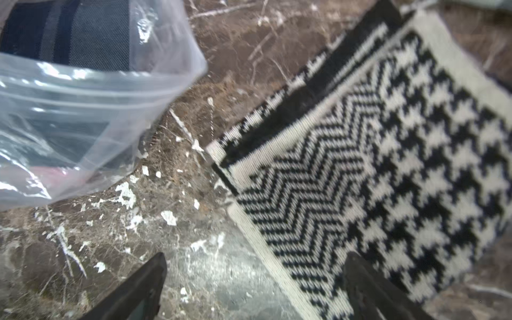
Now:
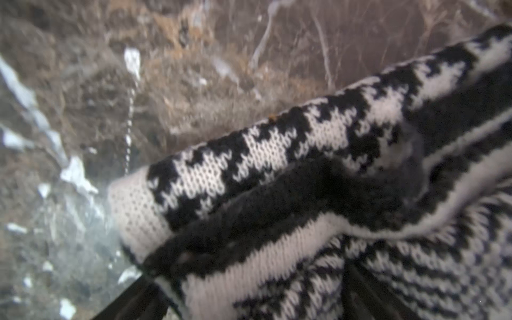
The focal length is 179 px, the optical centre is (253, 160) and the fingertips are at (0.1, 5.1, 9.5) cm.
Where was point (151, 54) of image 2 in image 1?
[215, 96]
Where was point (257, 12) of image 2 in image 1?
[249, 67]
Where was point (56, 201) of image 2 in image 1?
[191, 157]
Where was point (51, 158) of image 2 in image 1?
[188, 141]
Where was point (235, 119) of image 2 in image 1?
[248, 107]
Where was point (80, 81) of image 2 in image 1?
[195, 113]
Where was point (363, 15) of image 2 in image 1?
[293, 48]
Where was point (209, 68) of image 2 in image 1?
[235, 93]
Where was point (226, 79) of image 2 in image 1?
[242, 94]
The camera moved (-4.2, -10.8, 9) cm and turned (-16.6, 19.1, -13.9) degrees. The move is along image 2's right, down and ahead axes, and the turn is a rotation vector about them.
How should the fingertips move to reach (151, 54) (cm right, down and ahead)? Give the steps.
In image 1: (215, 96)
Lens distortion: small, but non-square pixels can throw off triangulation
Depth by eye ≈ 8.4 cm
Right of the camera ≈ -4.8 cm
Down from the camera ≈ -4.7 cm
From the fingertips = (right, down, depth) − fingertips = (-4.8, -4.7, 8.4) − (0.1, 5.1, 9.5) = (-4.9, -9.8, -1.1) cm
If I closed now, would that point be between the fingertips? no
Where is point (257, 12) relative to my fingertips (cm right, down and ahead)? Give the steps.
In image 1: (249, 67)
Lens distortion: small, but non-square pixels can throw off triangulation
Depth by eye ≈ 8.9 cm
Right of the camera ≈ 0.2 cm
Down from the camera ≈ -6.9 cm
From the fingertips = (right, down, depth) − fingertips = (0.2, -6.9, 8.9) − (0.1, 5.1, 9.5) = (0.1, -12.0, -0.6) cm
If I closed now, would that point be between the fingertips? no
